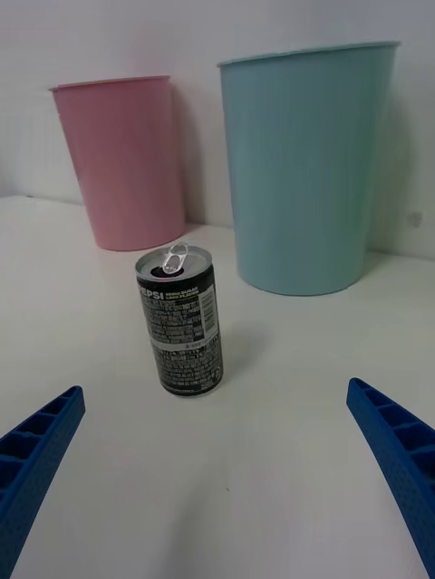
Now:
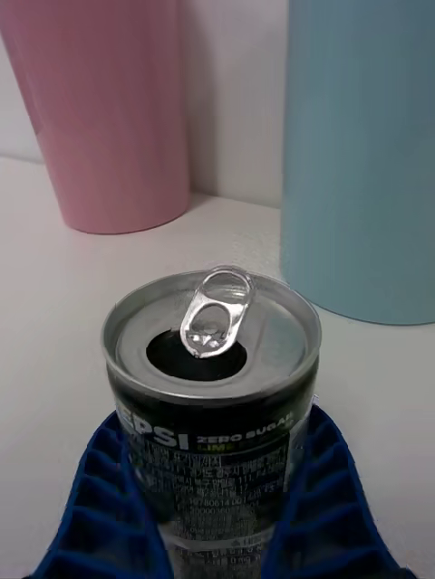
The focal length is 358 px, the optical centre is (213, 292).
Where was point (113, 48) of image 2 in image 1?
[132, 133]
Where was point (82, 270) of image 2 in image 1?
[110, 272]
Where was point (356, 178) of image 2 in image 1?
[263, 208]
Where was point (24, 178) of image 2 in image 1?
[64, 215]
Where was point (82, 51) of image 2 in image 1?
[113, 136]
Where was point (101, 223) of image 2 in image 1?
[122, 243]
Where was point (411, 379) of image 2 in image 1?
[300, 321]
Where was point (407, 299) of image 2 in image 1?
[304, 278]
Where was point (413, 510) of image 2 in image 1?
[278, 370]
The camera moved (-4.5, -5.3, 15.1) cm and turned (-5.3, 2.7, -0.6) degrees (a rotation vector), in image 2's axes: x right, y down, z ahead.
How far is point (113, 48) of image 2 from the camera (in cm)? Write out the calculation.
Same point in image 1: (132, 133)
Lens distortion: too large to triangulate
Estimated depth ≈ 28.4 cm
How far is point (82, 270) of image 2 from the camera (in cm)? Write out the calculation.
Same point in image 1: (110, 272)
Lens distortion: small
Without the rotation = (110, 272) rotated by (5.3, -2.7, 0.6) degrees = (91, 237)
Disparity in y = 237 − 270 = -33 px
Pixels from centre = 237 − 292 = -55 px
Depth = (focal length × move down − pixels from centre × move ahead) / disparity = (358 × (-5.3) − (-55) × 15.1) / (-33) = (-1897.4 − (-830.5)) / (-33) = -1066.9 / (-33) = 32.3 cm
